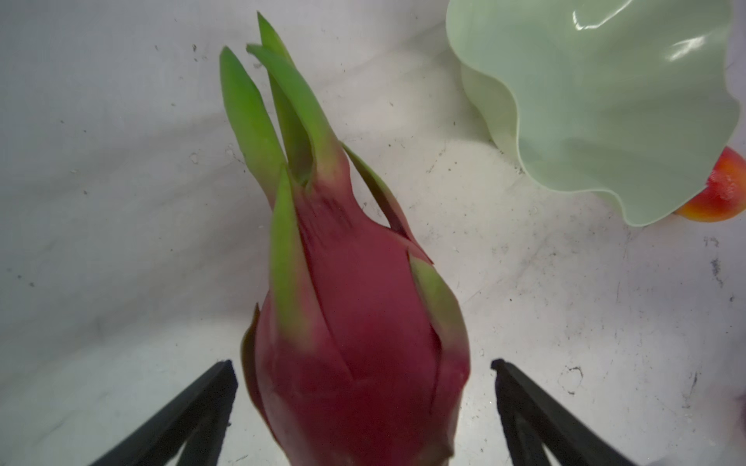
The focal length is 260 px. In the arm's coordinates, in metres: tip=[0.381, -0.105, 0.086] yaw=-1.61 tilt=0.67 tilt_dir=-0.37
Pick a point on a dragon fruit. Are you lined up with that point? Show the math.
Dragon fruit: at (356, 343)
Going straight down, the gripper lands at: (365, 380)
Offset right in the picture: about -0.008 m
Offset up in the picture: about 0.017 m
Picture right, in the arm's axes = (cos(yaw), sin(yaw)) = (cos(-1.61), sin(-1.61)) = (-0.039, -0.999)
Picture up, in the arm's axes = (-sin(yaw), cos(yaw)) = (0.999, -0.039)
Move = offset right * picture right + offset up * picture up = -0.008 * (-0.039, -0.999) + 0.017 * (0.999, -0.039) = (0.017, 0.007) m
New position = tip + move = (0.381, -0.105) + (0.017, 0.007) = (0.398, -0.098) m
Length of the move = sqrt(0.017^2 + 0.007^2) = 0.018 m
Lined up (within 0.02 m)? 0.018 < 0.02, so yes
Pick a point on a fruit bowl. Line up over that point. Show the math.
Fruit bowl: at (594, 83)
Going straight down, the gripper lands at: (365, 380)
Offset right in the picture: about 0.218 m
Offset up in the picture: about 0.188 m
Picture right, in the arm's axes = (cos(yaw), sin(yaw)) = (cos(-1.61), sin(-1.61)) = (-0.039, -0.999)
Picture up, in the arm's axes = (-sin(yaw), cos(yaw)) = (0.999, -0.039)
Move = offset right * picture right + offset up * picture up = 0.218 * (-0.039, -0.999) + 0.188 * (0.999, -0.039) = (0.179, -0.225) m
New position = tip + move = (0.381, -0.105) + (0.179, -0.225) = (0.560, -0.330) m
Length of the move = sqrt(0.179^2 + (-0.225)^2) = 0.288 m
Lined up already (within 0.02 m)? 0.288 >= 0.02, so no
